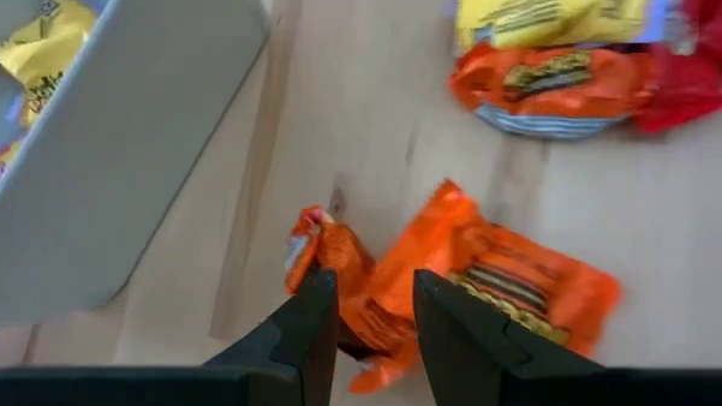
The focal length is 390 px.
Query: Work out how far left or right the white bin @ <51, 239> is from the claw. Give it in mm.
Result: left 108 millimeters
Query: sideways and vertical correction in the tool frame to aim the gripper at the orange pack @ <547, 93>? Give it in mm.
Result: right 70 millimeters and up 50 millimeters
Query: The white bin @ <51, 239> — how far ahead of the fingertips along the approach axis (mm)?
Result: about 23 millimeters
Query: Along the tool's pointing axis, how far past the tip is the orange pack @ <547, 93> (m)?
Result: about 0.06 meters
